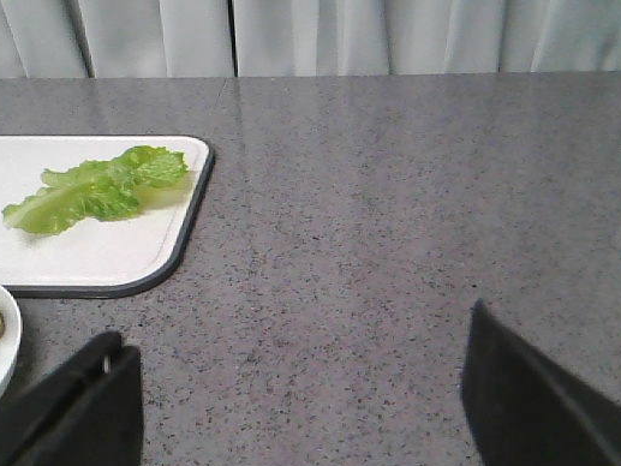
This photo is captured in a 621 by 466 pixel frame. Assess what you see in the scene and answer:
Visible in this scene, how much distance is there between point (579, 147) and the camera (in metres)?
0.601

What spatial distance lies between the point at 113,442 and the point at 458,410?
279 millimetres

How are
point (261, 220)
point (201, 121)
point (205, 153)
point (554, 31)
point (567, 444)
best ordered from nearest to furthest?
point (567, 444), point (261, 220), point (205, 153), point (201, 121), point (554, 31)

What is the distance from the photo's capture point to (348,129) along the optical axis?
0.641 metres

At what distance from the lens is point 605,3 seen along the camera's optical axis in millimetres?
722

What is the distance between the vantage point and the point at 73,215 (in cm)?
49.0

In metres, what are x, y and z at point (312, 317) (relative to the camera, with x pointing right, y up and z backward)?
(0.002, -0.058, -0.406)

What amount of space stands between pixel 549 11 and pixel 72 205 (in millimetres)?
590

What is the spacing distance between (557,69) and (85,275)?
2.078 ft

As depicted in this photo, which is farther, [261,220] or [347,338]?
[261,220]

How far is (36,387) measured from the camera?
90mm

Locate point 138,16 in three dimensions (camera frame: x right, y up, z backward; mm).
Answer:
(-220, 277, -742)

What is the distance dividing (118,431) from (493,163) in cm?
52.6

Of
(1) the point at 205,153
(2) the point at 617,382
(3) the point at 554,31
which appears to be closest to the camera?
(2) the point at 617,382

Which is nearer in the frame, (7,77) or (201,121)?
(201,121)

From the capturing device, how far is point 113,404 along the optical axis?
10.1 centimetres

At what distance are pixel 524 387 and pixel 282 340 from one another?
1.002 feet

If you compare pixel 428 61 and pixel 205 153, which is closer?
pixel 205 153

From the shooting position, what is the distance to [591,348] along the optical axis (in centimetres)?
38.3

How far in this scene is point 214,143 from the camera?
0.619m

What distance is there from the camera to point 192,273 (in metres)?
0.445

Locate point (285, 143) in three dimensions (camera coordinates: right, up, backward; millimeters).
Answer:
(-26, 94, -616)

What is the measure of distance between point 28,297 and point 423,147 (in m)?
0.390
